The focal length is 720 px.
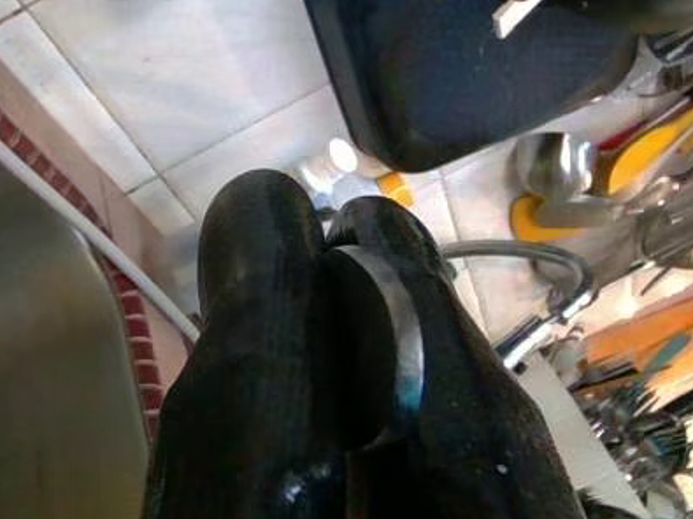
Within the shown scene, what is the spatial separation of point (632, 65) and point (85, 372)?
513mm

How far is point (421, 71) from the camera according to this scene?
21.93 inches

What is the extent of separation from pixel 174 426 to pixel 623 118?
760 mm

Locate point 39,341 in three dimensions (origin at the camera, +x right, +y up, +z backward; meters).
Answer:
(-0.213, -0.057, -0.476)

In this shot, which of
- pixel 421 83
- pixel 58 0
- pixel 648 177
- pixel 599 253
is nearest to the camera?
pixel 58 0

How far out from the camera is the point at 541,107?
637mm

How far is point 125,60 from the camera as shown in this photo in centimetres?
50.6

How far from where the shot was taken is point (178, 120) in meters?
0.571

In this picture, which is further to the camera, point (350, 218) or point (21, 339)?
point (21, 339)

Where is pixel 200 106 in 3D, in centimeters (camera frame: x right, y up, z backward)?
(-12.1, 12.7, -57.0)

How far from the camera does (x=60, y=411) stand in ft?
1.491

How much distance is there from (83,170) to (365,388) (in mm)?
512

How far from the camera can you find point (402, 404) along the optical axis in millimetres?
63

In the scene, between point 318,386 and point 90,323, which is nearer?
point 318,386

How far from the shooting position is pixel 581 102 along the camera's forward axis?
2.120 feet

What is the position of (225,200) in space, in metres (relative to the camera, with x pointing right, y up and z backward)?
(-0.016, 0.008, -0.094)

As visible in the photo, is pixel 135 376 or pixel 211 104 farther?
pixel 211 104

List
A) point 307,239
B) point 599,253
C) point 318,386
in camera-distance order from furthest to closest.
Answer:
point 599,253, point 307,239, point 318,386

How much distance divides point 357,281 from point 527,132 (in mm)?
682

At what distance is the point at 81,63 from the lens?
0.493 metres

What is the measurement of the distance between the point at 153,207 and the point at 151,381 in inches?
8.25

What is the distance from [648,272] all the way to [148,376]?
0.807 meters

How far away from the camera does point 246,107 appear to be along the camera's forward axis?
1.943ft
